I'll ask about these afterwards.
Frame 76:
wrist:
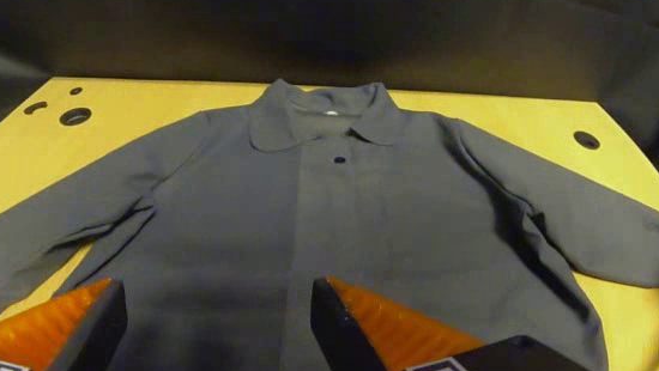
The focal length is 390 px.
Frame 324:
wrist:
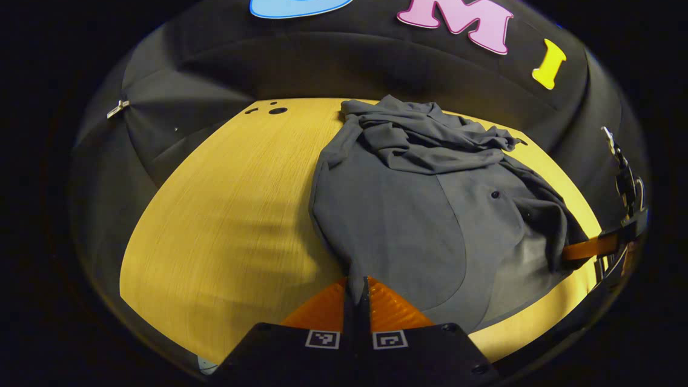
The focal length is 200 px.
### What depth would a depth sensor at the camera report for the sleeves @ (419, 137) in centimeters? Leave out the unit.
32.0

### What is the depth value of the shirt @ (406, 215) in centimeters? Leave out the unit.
23.4

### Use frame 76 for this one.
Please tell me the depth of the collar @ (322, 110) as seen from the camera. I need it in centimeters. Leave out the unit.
54.1

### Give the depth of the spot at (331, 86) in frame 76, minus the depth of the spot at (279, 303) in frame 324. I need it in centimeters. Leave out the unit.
43.2

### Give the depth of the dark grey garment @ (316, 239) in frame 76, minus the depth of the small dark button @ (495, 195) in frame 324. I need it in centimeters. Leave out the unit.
12.4

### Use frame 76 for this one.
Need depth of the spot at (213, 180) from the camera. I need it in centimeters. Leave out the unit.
41.7

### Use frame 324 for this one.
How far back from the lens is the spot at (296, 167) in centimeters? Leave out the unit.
30.3

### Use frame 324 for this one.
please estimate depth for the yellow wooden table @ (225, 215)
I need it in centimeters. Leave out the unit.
22.9

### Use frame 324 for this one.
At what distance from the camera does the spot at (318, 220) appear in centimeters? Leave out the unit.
21.2

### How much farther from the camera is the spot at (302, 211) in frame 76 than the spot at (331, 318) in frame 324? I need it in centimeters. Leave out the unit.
31.5

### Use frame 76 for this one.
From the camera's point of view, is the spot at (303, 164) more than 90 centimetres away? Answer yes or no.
no

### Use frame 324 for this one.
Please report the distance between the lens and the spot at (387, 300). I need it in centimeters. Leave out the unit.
10.4

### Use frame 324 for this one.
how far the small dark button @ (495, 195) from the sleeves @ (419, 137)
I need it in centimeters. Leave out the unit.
17.8

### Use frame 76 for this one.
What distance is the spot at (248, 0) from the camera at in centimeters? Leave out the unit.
43.4

